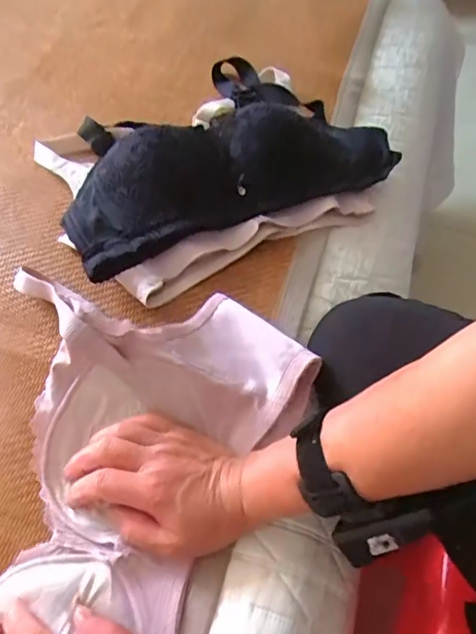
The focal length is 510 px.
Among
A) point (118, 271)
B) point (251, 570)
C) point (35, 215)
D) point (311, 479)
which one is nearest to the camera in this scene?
point (311, 479)

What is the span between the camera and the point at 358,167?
544 mm

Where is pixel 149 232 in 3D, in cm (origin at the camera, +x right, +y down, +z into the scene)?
(-7.9, -7.5, 45.2)

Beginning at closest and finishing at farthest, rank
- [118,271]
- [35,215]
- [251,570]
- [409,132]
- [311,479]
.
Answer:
1. [311,479]
2. [251,570]
3. [118,271]
4. [35,215]
5. [409,132]

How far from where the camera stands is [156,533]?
13.49 inches

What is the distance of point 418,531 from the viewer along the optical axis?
0.328 meters

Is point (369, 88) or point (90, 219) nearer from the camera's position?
point (90, 219)

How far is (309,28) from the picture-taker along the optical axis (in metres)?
0.707

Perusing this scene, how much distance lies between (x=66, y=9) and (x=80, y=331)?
1.866ft

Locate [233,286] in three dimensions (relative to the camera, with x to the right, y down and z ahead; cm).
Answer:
(-0.4, -2.9, 46.8)

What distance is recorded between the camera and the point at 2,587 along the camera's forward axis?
1.084 feet

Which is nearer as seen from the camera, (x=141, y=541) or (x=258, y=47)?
(x=141, y=541)

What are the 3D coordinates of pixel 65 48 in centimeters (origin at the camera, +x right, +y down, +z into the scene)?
(-23.2, -36.0, 67.8)

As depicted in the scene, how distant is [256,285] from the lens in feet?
1.549

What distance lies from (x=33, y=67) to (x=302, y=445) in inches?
24.00

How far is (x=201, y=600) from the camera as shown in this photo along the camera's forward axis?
34.0cm

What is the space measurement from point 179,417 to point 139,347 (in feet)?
0.210

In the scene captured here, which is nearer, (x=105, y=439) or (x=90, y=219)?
(x=105, y=439)

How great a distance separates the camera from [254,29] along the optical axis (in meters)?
0.720

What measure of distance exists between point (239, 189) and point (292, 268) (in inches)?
3.70

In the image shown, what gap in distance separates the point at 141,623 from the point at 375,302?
0.291 meters

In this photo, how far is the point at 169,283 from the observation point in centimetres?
45.4

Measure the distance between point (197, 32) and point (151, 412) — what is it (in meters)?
0.587
